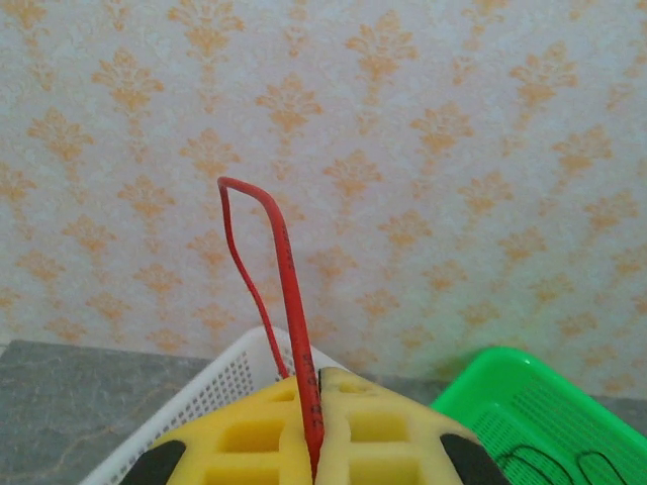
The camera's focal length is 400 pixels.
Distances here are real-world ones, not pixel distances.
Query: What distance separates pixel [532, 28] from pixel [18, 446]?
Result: 69.9 centimetres
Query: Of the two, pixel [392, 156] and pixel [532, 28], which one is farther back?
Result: pixel [392, 156]
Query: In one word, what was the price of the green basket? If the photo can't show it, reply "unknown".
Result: Unknown
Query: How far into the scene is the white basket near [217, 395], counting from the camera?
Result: 50.1 centimetres
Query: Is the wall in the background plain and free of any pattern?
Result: No, it's patterned.
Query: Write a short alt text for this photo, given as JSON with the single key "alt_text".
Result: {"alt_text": "A yellow gripper holds a bent red cable in front of patterned wallpaper, with a white basket and a green basket on a grey surface."}
